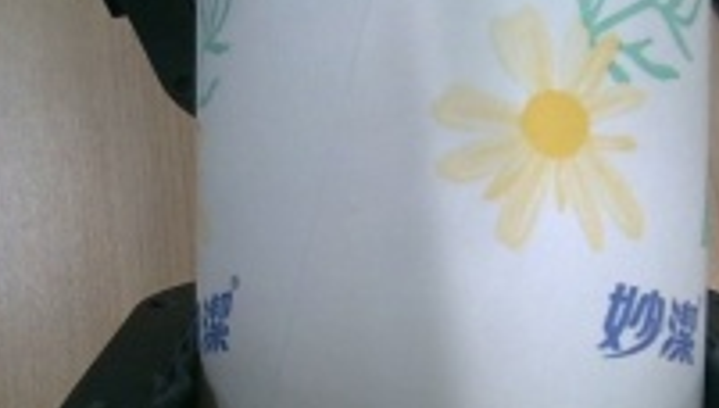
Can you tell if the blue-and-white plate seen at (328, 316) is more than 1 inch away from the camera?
Can't see any blue-and-white plate
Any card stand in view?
No
